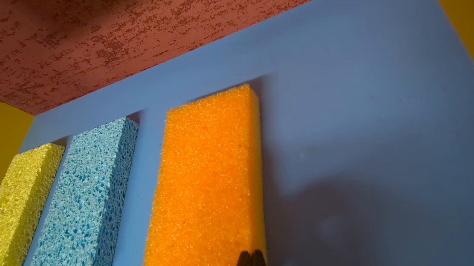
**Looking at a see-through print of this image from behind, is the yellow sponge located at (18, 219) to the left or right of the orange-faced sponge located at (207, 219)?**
right

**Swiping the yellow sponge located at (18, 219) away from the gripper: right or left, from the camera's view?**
left

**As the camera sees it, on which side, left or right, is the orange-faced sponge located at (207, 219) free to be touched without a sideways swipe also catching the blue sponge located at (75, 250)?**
right

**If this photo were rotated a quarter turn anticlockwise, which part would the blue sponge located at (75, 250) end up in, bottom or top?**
bottom

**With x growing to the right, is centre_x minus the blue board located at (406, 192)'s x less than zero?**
yes

